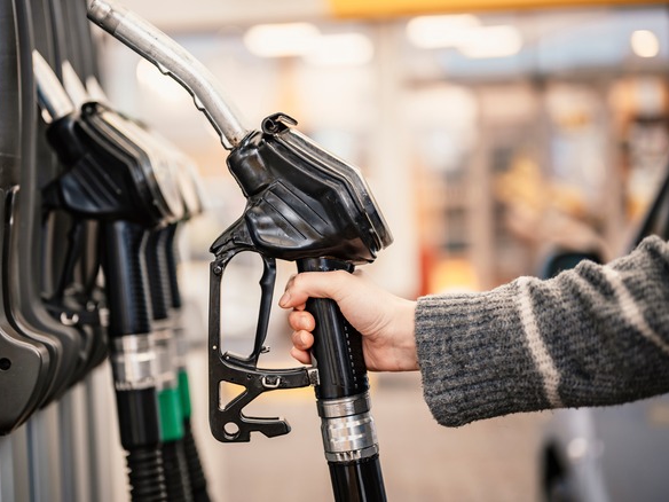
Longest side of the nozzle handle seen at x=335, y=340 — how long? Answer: 100 millimeters.
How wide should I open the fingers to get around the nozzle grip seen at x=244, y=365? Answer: 73 millimeters.
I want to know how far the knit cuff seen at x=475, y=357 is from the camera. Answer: 1053 millimeters.
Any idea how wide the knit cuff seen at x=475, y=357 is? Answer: 95 millimeters.
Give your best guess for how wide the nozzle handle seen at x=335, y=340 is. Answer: 35 millimeters.
